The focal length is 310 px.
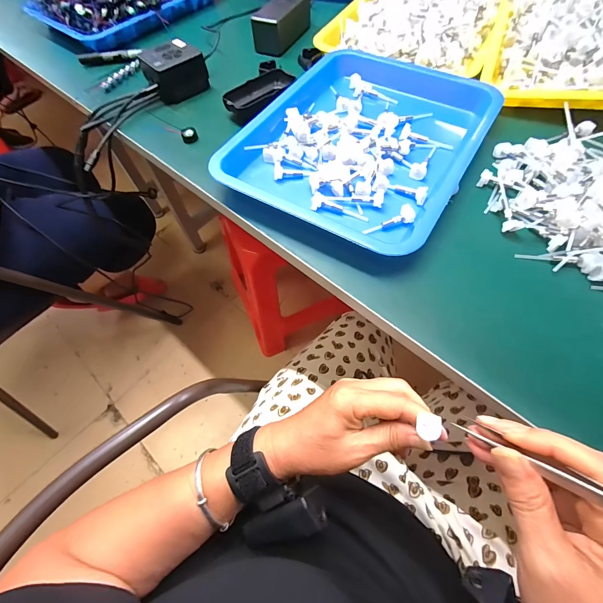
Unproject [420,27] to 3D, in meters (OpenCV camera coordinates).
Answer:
(0.182, -0.417, 0.470)

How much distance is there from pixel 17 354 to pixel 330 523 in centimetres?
133.2

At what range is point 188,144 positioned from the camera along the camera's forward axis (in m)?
0.436

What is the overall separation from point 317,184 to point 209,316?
3.037 feet

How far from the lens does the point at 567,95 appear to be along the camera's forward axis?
40.0 centimetres

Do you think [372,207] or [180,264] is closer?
[372,207]

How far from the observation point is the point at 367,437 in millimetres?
239

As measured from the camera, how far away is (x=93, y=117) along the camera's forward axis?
476 mm

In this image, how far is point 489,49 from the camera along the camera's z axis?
18.00 inches

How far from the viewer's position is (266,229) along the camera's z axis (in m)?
0.352

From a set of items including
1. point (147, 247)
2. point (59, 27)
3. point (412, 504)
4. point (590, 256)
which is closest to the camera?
point (590, 256)

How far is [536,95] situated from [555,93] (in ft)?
0.070

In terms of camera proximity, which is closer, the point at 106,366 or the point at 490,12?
the point at 490,12

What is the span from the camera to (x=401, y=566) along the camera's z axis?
295 mm

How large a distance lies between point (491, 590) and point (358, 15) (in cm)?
76.7

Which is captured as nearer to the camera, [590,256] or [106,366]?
[590,256]

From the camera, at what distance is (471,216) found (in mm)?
347

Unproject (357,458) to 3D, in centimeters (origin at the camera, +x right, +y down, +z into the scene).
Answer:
(4.3, 12.0, 23.6)

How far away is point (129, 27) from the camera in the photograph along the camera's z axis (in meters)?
0.579

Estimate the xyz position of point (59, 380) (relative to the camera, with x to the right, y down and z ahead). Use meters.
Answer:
(-0.835, 0.271, 1.068)

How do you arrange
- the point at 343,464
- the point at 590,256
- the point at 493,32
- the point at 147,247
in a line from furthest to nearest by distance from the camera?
1. the point at 147,247
2. the point at 493,32
3. the point at 590,256
4. the point at 343,464

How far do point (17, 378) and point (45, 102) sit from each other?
1188mm

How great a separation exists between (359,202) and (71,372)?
3.871 ft
